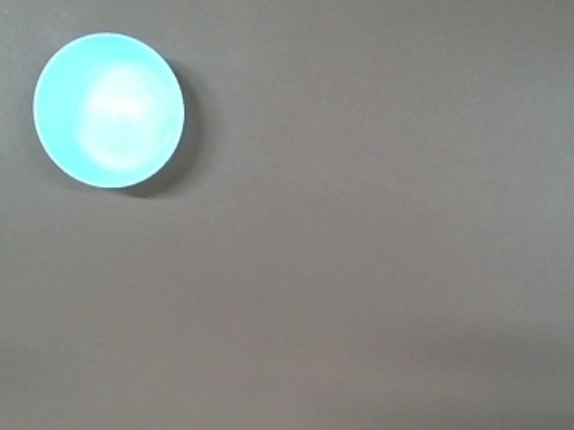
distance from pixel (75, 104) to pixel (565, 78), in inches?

16.3 in

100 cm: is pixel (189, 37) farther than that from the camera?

no

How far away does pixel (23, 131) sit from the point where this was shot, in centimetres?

54.8 cm

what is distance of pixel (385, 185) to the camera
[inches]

21.5 in

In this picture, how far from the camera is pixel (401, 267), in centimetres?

54.9 cm

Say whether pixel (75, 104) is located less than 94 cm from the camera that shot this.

yes

